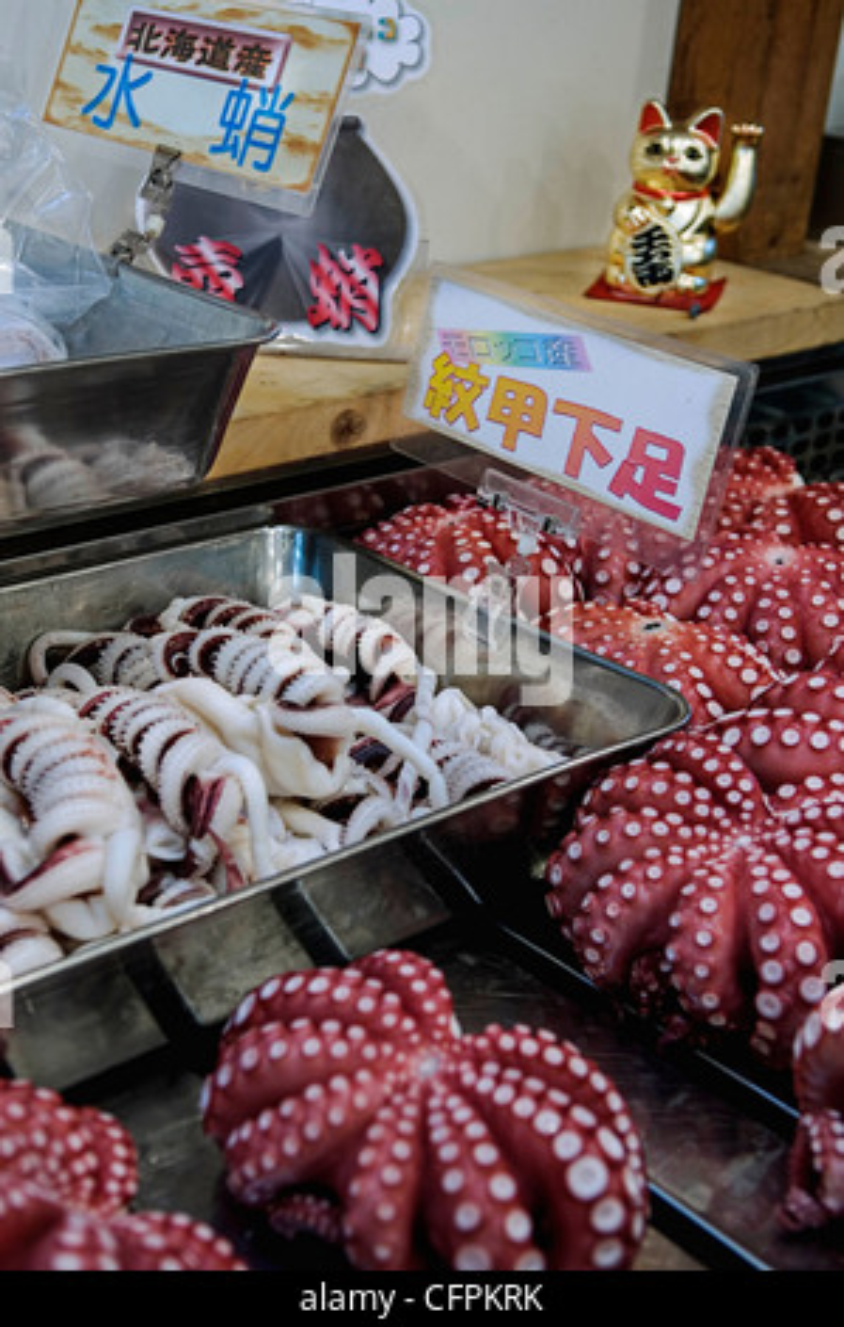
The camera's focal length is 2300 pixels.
the red octopus at x=419, y=1127 range from camera: 31.4 inches
the sign clip holder at x=151, y=207 distance from lens: 45.9 inches
farther of the price tag stand at x=580, y=419 and pixel x=509, y=989: the price tag stand at x=580, y=419
depth at pixel x=210, y=828: 36.2 inches
depth reading for pixel x=659, y=170: 57.0 inches
pixel x=478, y=532 camera range: 47.2 inches
the sign clip holder at x=151, y=207–the price tag stand at x=580, y=419 distance: 9.7 inches
